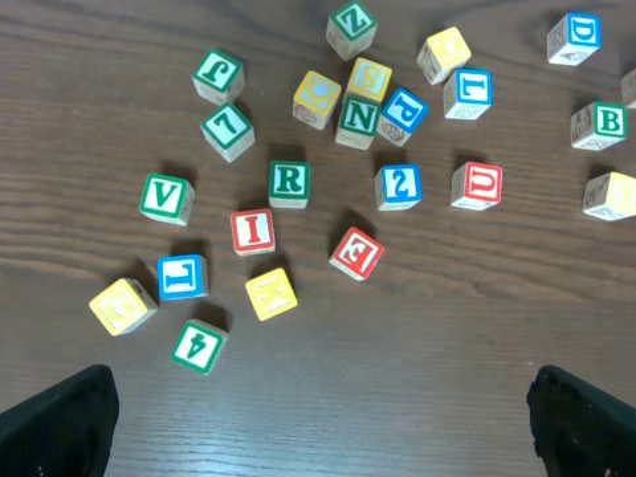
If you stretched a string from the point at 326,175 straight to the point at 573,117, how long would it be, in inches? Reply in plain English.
I get 9.1 inches.

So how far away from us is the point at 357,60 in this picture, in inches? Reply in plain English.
The depth is 13.6 inches.

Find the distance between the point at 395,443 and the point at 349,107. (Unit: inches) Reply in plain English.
Estimated: 10.4 inches.

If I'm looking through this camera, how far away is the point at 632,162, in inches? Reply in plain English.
Roughly 15.3 inches from the viewpoint.

